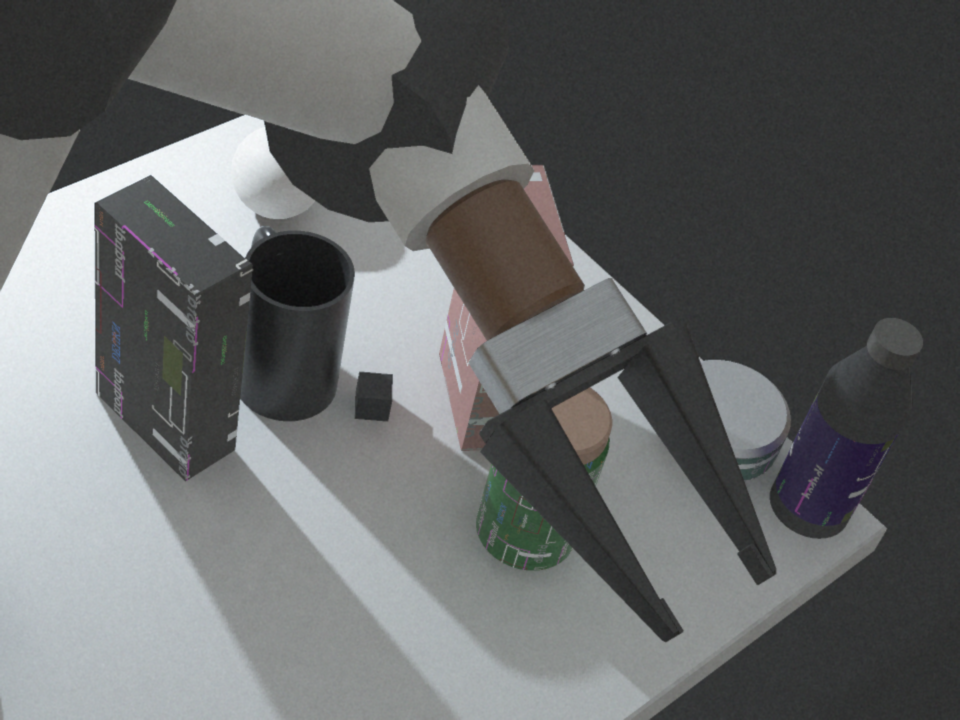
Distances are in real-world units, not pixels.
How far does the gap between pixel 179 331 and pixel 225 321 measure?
27 mm

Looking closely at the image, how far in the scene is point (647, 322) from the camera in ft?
3.952

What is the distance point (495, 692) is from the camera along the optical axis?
98.2 centimetres

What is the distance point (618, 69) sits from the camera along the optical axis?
9.202ft

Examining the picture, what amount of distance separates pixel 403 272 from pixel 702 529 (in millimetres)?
286

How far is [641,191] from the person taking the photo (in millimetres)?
2611

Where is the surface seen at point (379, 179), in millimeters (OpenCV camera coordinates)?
(-44, -79, 730)

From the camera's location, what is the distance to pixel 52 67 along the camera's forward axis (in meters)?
0.523

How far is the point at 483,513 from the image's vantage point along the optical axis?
3.386ft

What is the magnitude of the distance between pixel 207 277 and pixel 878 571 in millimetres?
1471

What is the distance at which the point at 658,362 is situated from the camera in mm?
713

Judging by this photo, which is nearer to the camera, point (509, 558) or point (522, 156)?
point (522, 156)

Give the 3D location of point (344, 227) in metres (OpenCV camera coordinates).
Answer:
(-0.099, -0.097, 1.217)

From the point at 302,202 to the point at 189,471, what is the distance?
9.29 inches

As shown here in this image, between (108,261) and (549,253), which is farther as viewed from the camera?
(108,261)

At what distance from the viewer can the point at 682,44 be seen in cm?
288.1

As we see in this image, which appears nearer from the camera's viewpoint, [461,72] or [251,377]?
[461,72]

